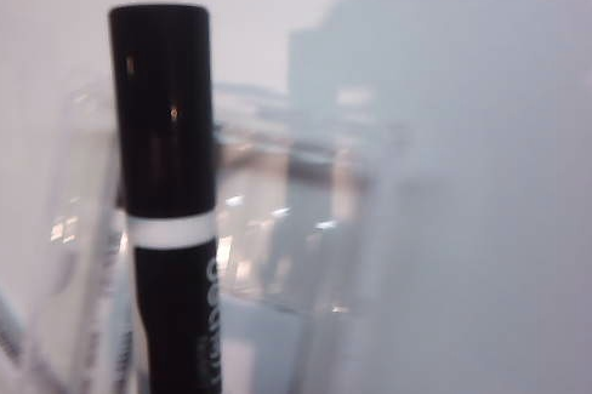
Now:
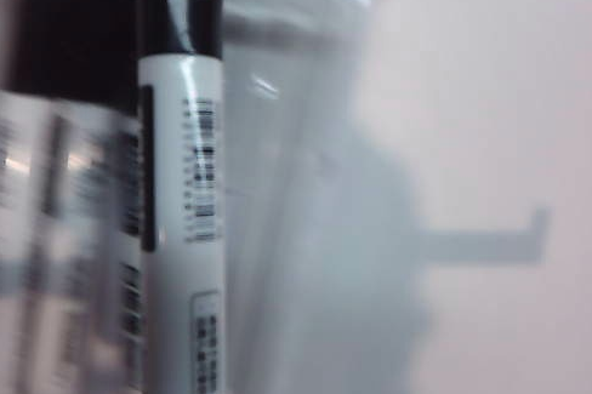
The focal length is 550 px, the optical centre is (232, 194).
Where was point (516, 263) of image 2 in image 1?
out of view
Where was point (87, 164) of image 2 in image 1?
hidden
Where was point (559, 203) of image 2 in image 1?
out of view
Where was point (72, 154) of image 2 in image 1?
hidden
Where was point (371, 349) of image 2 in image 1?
out of view
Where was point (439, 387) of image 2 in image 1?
out of view
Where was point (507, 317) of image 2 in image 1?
out of view
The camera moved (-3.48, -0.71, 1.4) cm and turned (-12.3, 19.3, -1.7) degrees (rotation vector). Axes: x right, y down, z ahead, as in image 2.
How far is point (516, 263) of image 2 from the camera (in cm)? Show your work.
Match in image 1: out of view, so can't triangulate
Depth by eye: about 17.1 cm
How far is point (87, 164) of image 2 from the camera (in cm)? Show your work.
Match in image 1: hidden, so can't triangulate
Depth by eye: about 14.6 cm
